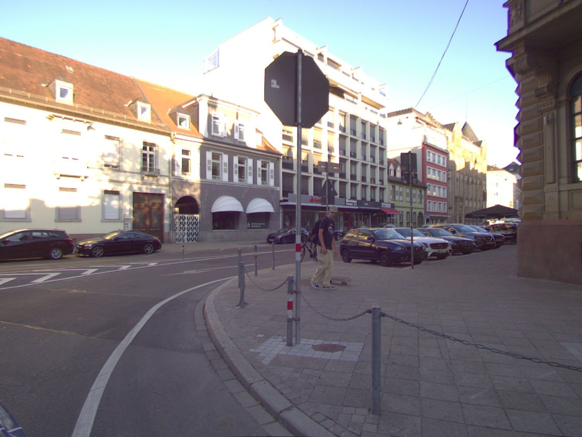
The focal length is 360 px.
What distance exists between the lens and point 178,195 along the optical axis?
27701mm

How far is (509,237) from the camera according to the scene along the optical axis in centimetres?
2816

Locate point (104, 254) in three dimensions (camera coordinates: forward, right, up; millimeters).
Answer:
(19088, -10041, -1855)

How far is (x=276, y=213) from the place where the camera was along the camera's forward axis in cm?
3623

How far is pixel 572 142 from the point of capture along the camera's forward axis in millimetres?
7938

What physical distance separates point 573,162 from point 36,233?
20.2 meters

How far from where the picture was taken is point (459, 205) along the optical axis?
77.7 meters

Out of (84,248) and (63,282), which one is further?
(84,248)

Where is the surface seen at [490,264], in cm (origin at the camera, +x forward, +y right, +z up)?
(1229, 655, -145)

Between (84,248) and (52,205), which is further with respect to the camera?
(52,205)

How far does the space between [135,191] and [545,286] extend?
23941 millimetres

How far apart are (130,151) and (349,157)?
2918cm

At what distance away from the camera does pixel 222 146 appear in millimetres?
30522

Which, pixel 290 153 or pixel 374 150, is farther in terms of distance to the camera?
pixel 374 150

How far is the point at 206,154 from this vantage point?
29754 mm

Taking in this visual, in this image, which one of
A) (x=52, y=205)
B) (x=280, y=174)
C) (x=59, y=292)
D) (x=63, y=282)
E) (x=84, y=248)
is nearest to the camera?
(x=59, y=292)

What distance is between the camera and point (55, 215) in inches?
833

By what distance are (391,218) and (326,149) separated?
61.3ft

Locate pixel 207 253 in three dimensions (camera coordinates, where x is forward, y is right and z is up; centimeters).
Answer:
(2189, -510, -208)

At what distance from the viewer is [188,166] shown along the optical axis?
3108cm

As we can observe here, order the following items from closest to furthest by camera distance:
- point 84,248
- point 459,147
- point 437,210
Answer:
point 84,248 → point 437,210 → point 459,147

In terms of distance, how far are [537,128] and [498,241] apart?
16055 millimetres

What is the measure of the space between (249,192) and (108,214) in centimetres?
1292
